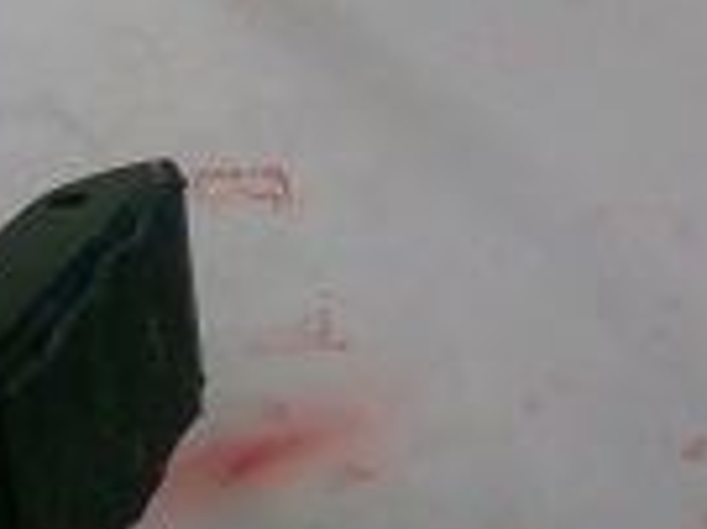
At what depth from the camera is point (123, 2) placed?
191mm

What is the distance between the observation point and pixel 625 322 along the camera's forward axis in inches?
6.61

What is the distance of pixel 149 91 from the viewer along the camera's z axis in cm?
18.0

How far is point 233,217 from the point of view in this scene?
0.548ft

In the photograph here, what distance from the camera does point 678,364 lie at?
16.5cm

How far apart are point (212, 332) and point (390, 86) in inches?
2.26

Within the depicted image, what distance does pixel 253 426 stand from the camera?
0.15 meters

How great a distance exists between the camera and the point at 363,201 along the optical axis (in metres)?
0.17

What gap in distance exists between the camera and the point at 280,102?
0.18 metres

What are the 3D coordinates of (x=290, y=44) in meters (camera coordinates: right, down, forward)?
(-0.010, -0.037, 0.192)

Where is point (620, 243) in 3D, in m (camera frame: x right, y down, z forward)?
(0.043, -0.003, 0.177)

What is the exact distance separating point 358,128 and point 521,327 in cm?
4.3

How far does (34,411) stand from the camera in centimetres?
7.4

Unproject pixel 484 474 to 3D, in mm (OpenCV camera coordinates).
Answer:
(18, 27, 149)
